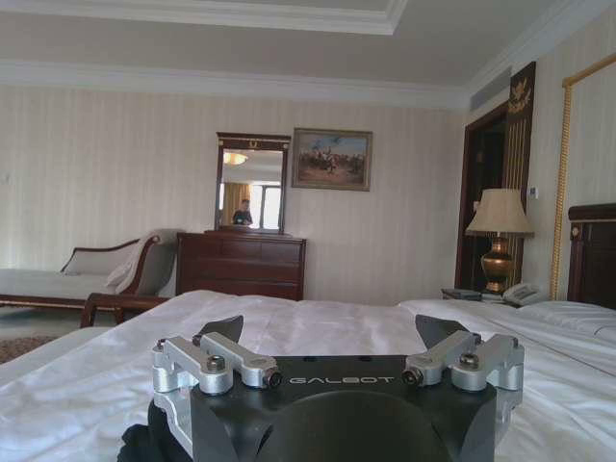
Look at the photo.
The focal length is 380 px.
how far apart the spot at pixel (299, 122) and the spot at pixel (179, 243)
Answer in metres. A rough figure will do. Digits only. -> 1.7
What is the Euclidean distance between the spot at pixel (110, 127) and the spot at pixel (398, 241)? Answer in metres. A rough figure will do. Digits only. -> 3.2
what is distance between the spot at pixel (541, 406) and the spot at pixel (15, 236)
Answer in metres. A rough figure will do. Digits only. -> 4.6
